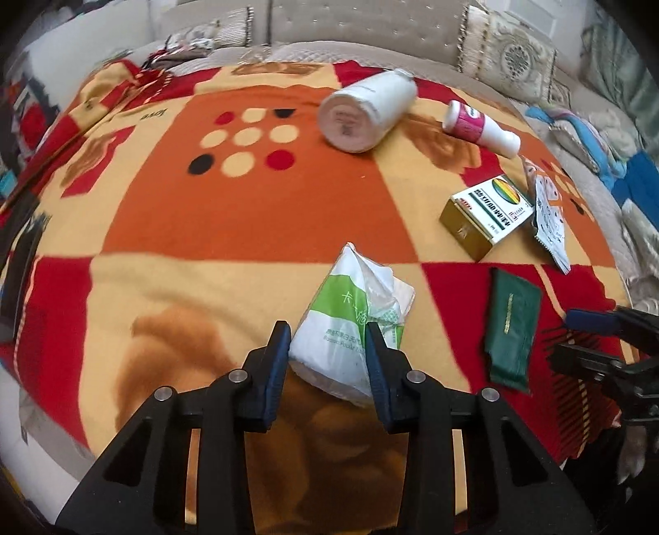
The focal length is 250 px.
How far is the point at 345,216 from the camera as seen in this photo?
18.6 centimetres

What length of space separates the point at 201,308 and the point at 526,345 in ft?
0.69

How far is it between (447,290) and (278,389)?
128mm

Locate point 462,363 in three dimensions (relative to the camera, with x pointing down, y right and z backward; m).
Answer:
(0.059, 0.085, -0.133)

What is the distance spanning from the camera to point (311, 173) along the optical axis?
21.0 centimetres

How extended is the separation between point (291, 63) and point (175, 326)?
544 millimetres

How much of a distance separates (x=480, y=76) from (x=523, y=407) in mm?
1607

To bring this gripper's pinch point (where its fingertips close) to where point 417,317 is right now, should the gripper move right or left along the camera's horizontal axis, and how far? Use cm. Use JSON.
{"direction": "right", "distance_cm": 5.7}

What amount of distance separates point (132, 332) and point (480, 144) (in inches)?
16.06

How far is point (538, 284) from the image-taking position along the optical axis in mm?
166

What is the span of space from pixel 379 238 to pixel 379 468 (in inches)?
5.89

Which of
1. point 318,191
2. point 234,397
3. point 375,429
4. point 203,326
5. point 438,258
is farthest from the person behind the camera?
point 318,191

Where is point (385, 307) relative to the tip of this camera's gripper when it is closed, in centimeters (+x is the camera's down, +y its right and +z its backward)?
(-1.4, 3.2, 0.0)

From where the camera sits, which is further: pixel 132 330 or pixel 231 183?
pixel 231 183

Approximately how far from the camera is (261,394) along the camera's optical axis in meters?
0.07

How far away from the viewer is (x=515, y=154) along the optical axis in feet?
0.80

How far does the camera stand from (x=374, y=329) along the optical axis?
10.9 cm

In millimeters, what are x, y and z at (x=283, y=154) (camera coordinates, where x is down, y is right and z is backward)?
(-109, -40, -222)

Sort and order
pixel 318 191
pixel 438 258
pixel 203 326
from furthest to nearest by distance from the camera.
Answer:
1. pixel 318 191
2. pixel 438 258
3. pixel 203 326

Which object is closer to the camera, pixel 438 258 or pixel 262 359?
pixel 262 359

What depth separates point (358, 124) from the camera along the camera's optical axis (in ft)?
0.64

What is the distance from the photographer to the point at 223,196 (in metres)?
0.19

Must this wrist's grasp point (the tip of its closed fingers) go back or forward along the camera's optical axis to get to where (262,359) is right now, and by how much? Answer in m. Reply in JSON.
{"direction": "back", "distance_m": 0.043}

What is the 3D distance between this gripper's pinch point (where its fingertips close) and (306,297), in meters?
0.03

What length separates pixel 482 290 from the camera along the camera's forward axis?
0.527 ft

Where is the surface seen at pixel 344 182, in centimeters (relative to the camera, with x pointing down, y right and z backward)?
(-7.2, 1.5, -20.5)

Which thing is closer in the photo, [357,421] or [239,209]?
[357,421]
